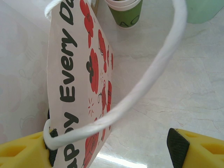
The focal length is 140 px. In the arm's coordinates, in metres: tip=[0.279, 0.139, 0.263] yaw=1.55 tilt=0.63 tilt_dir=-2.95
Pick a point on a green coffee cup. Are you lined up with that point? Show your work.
Green coffee cup: at (125, 14)
Going straight down, the gripper lands at: (128, 114)
Error right in the picture ≈ 0.004 m
Error up in the picture ≈ 0.212 m
Picture right, in the arm's axes = (cos(yaw), sin(yaw)) = (cos(1.55), sin(1.55)) = (0.021, 1.000)
Picture up, in the arm's axes = (-sin(yaw), cos(yaw)) = (-1.000, 0.021)
Move = error right × picture right + error up × picture up = 0.004 × (0.021, 1.000) + 0.212 × (-1.000, 0.021) = (-0.212, 0.008) m
New position = tip + move = (0.279, 0.139) + (-0.212, 0.008) = (0.067, 0.147) m
Distance to move = √((-0.212)² + 0.008²) = 0.212 m
Lined up (within 0.02 m)? 0.212 ≥ 0.02, so no
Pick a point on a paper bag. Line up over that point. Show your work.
Paper bag: at (77, 70)
Going straight down, the gripper lands at: (128, 114)
Error right in the picture ≈ -0.031 m
Error up in the picture ≈ 0.050 m
Picture right, in the arm's axes = (cos(yaw), sin(yaw)) = (cos(1.55), sin(1.55)) = (0.021, 1.000)
Picture up, in the arm's axes = (-sin(yaw), cos(yaw)) = (-1.000, 0.021)
Move = error right × picture right + error up × picture up = -0.031 × (0.021, 1.000) + 0.050 × (-1.000, 0.021) = (-0.051, -0.030) m
New position = tip + move = (0.279, 0.139) + (-0.051, -0.030) = (0.228, 0.109) m
Distance to move = √((-0.051)² + (-0.030)²) = 0.059 m
Lined up to begin with (within 0.02 m)? 0.059 ≥ 0.02, so no
